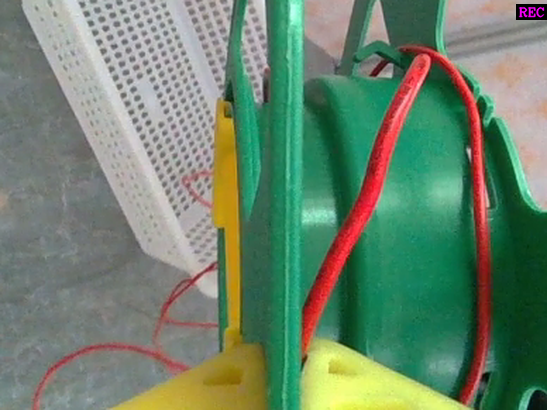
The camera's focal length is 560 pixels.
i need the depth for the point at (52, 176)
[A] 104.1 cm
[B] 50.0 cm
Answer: B
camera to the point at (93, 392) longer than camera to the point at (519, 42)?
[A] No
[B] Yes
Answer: A
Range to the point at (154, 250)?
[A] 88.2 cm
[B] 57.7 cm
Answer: B
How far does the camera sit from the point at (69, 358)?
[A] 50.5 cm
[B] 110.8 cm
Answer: A
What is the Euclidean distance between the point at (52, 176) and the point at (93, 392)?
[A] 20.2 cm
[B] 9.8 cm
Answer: A
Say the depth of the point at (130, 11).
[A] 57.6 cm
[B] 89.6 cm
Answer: A
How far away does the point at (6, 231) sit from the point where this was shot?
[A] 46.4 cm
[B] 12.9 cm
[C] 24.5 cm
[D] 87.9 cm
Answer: A
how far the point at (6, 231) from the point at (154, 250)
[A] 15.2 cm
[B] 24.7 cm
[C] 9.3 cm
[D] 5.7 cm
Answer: A
